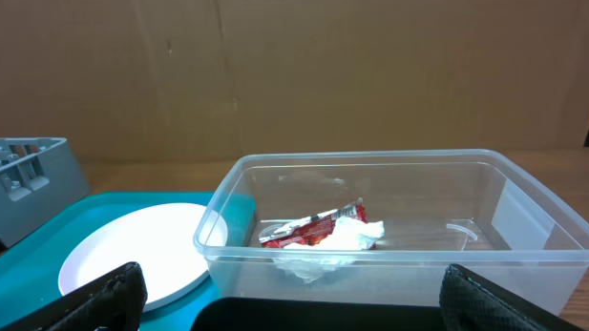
* **nearer to lens (the spot at (425, 186) / the spot at (72, 288)):** spot at (72, 288)
* **camera-to-spot at (70, 105) distance (centimeters):** 63
* **line length the spot at (425, 186) to the spot at (72, 288) (centimeters):** 42
* **range the spot at (257, 63) to the spot at (47, 315) (centimeters):** 54
